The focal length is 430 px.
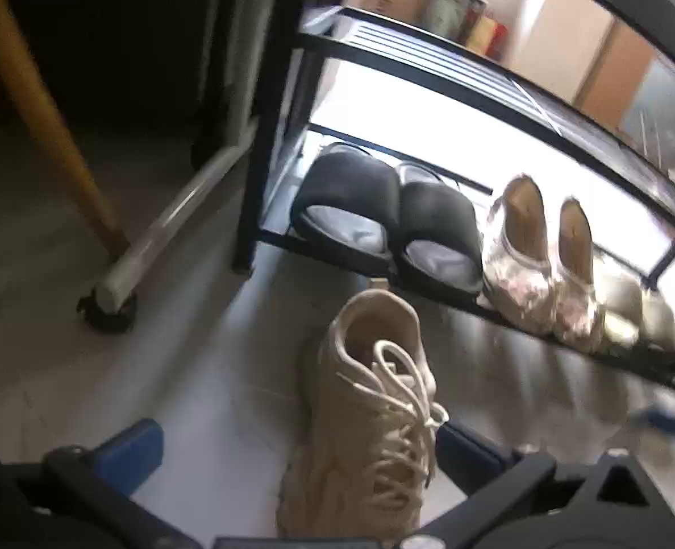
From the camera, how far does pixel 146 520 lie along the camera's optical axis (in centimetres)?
5.9

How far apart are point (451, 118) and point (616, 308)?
0.83 meters

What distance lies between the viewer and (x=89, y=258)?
14.87 inches

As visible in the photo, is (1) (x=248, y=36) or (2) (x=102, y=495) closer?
(2) (x=102, y=495)

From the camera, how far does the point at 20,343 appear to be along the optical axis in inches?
11.29

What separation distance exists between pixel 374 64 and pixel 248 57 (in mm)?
189

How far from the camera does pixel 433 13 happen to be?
2.52 metres

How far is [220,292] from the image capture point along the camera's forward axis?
397 millimetres

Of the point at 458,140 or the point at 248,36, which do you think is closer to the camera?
the point at 248,36

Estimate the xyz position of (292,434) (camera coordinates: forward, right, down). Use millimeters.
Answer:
(316, -34, 127)

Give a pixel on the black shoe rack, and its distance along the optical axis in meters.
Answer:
[271, 107], 0.312 meters

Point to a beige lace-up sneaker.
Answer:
[374, 409]

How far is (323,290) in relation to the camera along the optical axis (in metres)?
0.44

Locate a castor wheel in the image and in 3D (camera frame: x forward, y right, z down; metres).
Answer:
(109, 312), at (0.300, -0.181, 0.027)

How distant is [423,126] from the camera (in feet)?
3.19

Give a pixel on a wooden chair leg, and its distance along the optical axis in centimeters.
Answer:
(27, 90), 23.2 centimeters

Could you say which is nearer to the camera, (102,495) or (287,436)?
(102,495)

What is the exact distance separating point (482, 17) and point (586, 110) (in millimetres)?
947

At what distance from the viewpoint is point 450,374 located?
41.2 cm

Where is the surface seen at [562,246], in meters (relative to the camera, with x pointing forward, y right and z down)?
(0.487, 0.289, -0.043)

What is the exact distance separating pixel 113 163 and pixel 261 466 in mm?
443
